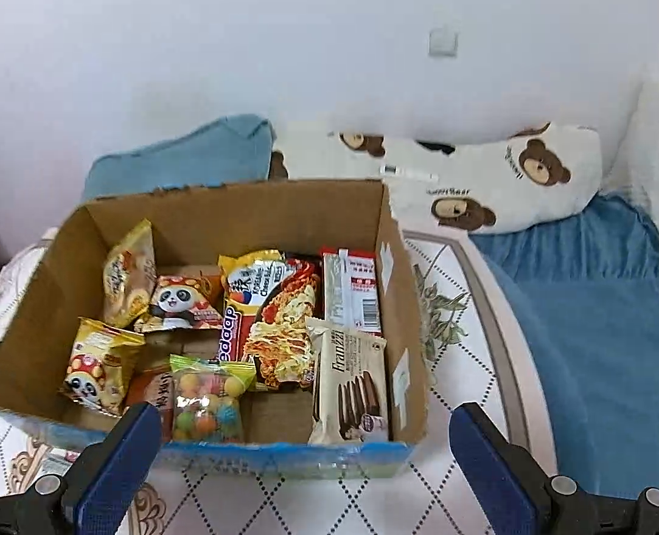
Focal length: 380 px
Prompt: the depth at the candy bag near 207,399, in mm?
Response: Close to 265 millimetres.

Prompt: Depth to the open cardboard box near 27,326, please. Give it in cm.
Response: Estimated at 24.7 centimetres.

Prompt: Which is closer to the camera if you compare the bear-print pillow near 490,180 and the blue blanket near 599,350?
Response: The blue blanket is nearer.

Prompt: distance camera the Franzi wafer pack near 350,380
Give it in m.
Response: It's about 0.268 metres away.

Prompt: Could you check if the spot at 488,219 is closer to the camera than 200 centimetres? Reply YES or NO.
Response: YES

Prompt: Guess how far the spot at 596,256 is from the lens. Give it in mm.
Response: 803 millimetres.

